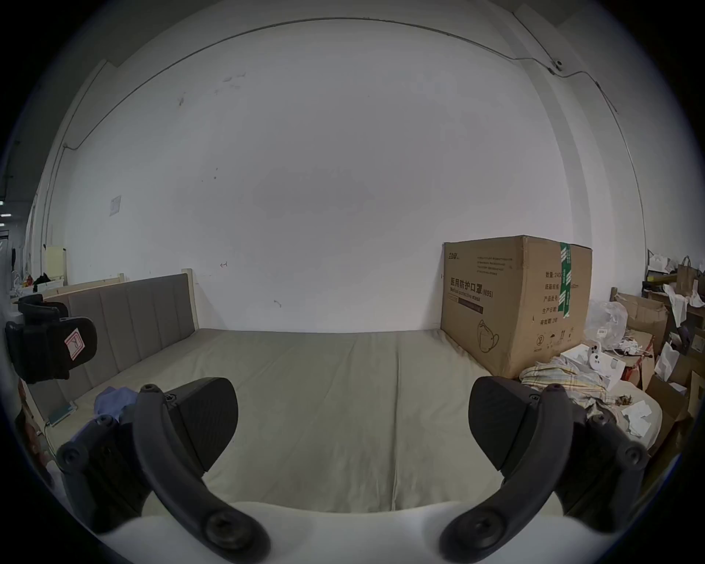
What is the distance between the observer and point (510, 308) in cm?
56.3

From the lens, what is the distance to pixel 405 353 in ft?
2.769

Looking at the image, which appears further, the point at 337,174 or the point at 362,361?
the point at 337,174

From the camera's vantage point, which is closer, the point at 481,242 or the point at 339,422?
the point at 339,422

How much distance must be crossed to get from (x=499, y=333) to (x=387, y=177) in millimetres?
923

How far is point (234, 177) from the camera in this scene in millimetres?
997

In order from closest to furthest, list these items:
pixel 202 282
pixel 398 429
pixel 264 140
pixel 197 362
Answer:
pixel 398 429 < pixel 197 362 < pixel 264 140 < pixel 202 282

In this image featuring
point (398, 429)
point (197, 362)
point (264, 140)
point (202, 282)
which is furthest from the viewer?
point (202, 282)

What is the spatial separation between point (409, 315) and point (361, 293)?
11.81 inches

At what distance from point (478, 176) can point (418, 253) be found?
0.651 metres

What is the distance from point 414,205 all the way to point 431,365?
809 mm

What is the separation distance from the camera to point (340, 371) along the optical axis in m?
0.714

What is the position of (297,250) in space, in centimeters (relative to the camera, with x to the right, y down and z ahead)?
(-29.0, -16.6, 107.0)

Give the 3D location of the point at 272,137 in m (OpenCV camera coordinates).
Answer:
(-0.470, -0.846, 0.974)

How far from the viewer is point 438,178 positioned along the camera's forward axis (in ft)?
3.386

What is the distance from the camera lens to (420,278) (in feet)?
3.645

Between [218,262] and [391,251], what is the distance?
99.1cm

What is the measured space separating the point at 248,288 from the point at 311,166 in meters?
0.761

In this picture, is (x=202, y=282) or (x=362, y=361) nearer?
(x=362, y=361)

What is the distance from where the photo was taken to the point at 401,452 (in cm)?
34.1

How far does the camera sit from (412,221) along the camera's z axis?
1.069m

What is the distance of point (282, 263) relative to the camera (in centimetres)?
107.5

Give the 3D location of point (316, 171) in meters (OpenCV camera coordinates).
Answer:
(-0.193, -0.600, 1.016)
